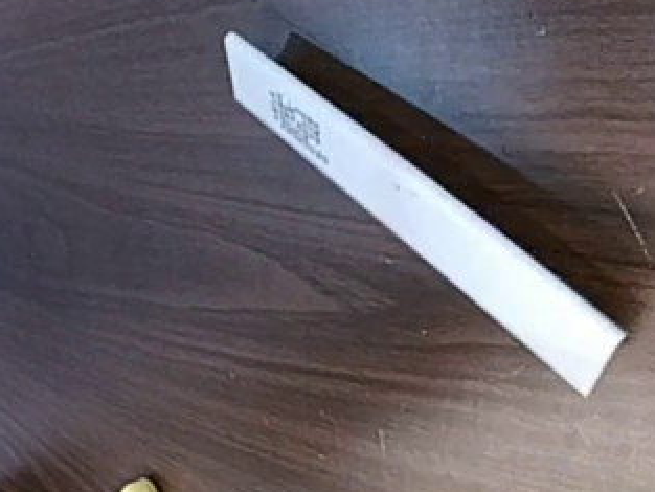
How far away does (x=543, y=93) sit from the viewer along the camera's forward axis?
0.574 feet

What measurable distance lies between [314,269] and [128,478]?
0.198 meters

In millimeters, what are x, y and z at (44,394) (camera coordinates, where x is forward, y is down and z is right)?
(413, 95, -174)

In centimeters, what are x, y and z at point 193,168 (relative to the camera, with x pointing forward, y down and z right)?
(27.2, -3.0, -5.2)

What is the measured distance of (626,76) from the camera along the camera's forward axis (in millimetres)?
159

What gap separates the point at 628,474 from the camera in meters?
0.179

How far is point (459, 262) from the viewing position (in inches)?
7.07

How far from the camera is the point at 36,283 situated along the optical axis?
15.23 inches

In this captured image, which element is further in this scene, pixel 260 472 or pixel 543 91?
pixel 260 472

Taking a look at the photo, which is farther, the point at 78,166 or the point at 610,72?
the point at 78,166

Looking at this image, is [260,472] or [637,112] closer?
[637,112]

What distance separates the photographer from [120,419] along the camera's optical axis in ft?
1.153

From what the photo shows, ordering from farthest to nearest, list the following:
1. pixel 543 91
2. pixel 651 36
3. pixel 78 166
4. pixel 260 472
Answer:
1. pixel 78 166
2. pixel 260 472
3. pixel 543 91
4. pixel 651 36

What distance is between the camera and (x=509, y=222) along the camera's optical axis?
189 mm

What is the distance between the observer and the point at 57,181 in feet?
1.139

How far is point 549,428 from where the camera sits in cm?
19.3

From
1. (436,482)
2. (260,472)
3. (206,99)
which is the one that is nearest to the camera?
(436,482)

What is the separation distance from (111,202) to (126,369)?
0.084 m

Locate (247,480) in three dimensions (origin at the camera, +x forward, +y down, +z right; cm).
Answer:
(29.0, 10.0, -3.3)

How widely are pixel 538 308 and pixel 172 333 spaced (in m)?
0.183

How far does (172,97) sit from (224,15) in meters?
0.044

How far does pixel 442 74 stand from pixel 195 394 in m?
0.180

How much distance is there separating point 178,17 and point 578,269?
0.578ft
